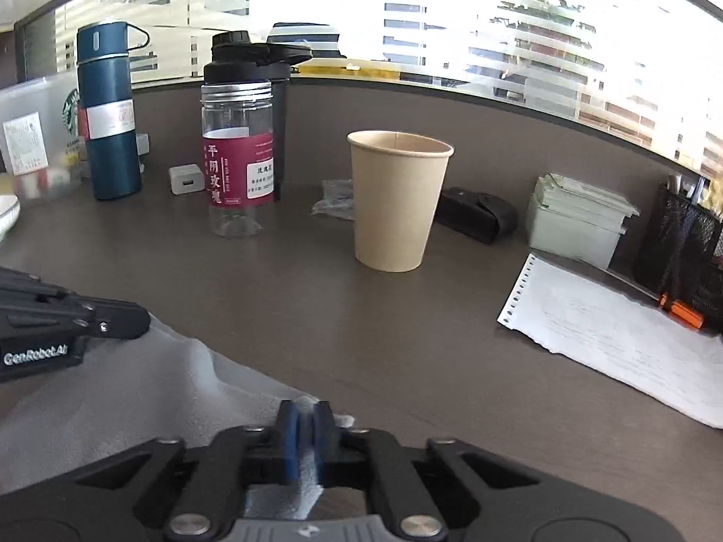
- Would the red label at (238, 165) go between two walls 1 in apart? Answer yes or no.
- no
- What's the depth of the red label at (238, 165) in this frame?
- 29.9 cm
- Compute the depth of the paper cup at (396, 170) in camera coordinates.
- 24.0 cm
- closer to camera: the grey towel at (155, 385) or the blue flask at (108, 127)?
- the grey towel
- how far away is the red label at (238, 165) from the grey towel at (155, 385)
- 20.0 cm
